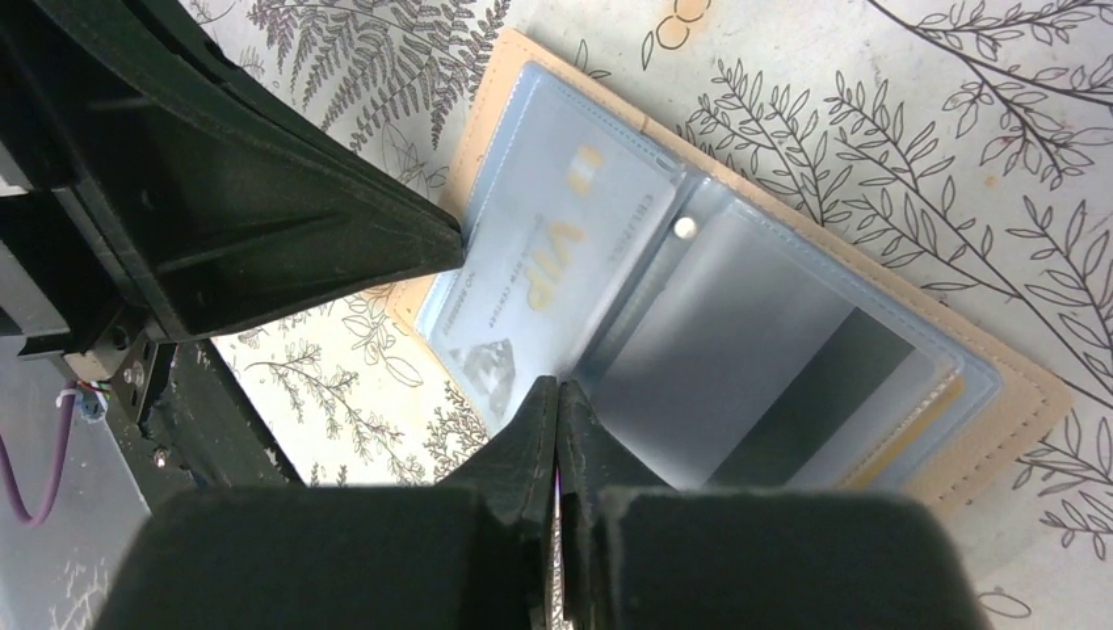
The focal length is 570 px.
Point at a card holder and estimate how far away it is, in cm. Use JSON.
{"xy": [778, 373], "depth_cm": 12.6}
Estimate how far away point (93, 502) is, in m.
0.388
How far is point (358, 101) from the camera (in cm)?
21.4
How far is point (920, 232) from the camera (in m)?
0.117
